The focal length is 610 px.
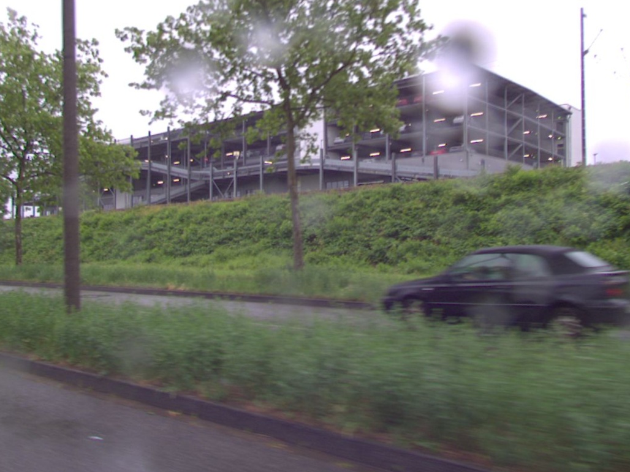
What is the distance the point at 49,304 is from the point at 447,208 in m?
27.2

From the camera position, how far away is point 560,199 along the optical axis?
29232 mm

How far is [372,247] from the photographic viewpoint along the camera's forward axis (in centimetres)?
3273

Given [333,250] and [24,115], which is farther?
[333,250]

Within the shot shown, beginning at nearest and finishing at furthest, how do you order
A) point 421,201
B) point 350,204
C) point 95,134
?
point 95,134
point 421,201
point 350,204

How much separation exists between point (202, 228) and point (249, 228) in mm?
4641

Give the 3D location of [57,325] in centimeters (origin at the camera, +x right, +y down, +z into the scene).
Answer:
(-339, 114, 793)

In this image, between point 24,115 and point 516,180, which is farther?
point 516,180

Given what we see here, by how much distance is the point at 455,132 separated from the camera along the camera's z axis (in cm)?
7309

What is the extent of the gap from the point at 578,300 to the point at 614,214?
21.1 meters

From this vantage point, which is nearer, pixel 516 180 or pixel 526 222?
pixel 526 222

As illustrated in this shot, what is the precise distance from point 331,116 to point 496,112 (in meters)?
63.3

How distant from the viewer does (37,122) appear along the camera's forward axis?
2448cm

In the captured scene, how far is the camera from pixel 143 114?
61.1 ft

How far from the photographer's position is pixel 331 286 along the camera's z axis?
48.0 feet

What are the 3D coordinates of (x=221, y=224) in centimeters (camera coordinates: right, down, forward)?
(-712, -83, 4630)

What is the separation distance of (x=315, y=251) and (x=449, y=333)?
2375 centimetres

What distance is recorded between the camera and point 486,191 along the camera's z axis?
32.7 m

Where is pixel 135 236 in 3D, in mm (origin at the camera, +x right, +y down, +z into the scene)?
(-14879, 53, 50196)

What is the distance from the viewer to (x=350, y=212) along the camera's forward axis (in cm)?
3921

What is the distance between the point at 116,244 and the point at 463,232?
3259 centimetres

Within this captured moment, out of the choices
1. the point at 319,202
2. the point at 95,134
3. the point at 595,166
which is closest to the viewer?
the point at 95,134

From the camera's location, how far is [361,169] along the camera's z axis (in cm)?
7090
